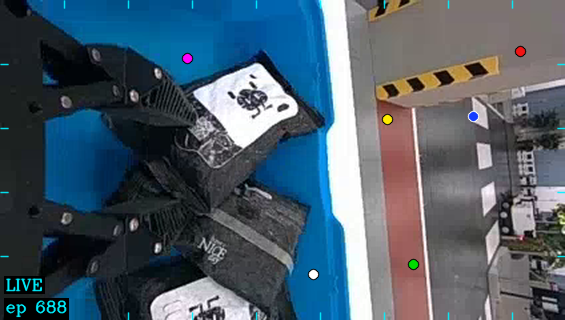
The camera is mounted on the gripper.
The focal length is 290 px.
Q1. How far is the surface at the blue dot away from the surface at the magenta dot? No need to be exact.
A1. Somewhere around 6.8 meters.

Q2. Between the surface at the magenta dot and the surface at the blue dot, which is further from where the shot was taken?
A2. The surface at the blue dot is the more distant one.

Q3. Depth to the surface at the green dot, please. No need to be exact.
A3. Looks like 2.7 meters.

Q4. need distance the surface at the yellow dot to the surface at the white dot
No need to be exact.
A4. Roughly 2.5 meters in a straight line.

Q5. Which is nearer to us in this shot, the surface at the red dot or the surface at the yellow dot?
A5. Closer: the surface at the red dot

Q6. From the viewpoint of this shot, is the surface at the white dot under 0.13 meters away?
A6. no

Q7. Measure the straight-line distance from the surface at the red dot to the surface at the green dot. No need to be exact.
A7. They're about 1.9 meters apart.

